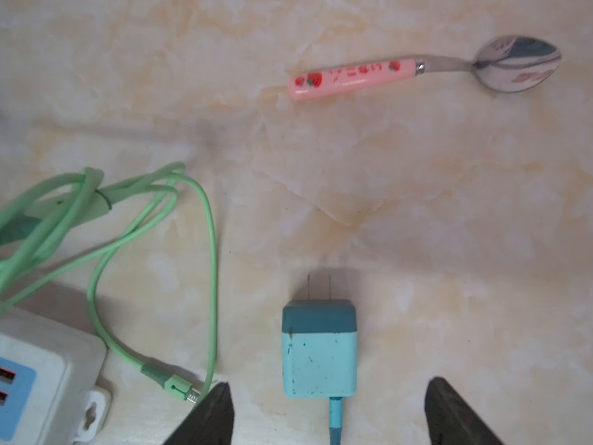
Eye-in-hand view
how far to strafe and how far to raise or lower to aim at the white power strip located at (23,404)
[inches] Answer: Left: 6.1 inches, down: 2.0 inches
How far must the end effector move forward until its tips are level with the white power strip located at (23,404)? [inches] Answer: 1.2 inches
